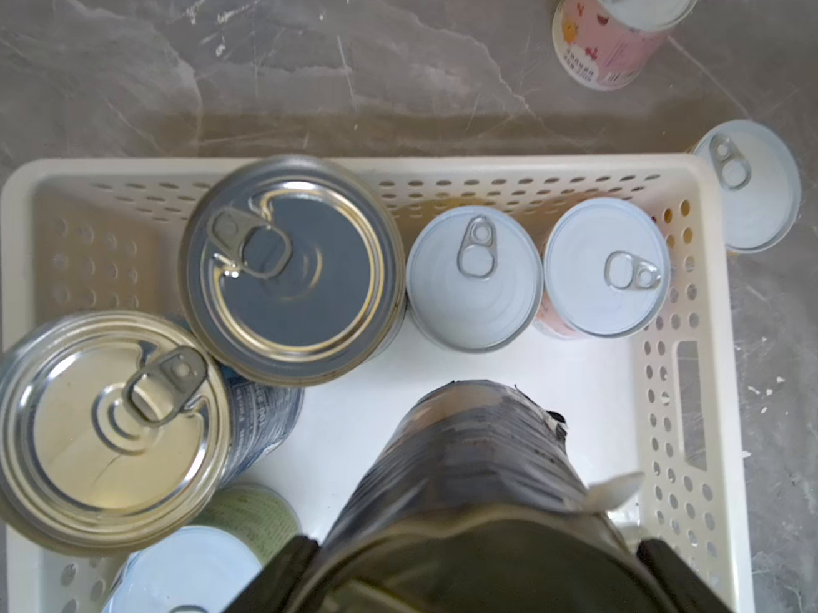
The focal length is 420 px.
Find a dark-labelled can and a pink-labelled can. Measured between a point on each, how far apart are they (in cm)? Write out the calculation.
Dark-labelled can: pixel (289, 248), depth ≈ 16.8 cm
Pink-labelled can: pixel (622, 6), depth ≈ 24.9 cm
Offset across the image ≈ 22.1 cm
Depth offset = 24.9 - 16.8 = 8.1 cm
Straight-line distance = √(offset across the image² + depth offset²) = √(22.1² + 8.1²) = 23.5 cm
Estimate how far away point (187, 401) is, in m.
0.161
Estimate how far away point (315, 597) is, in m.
0.069
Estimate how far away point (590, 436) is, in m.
0.296
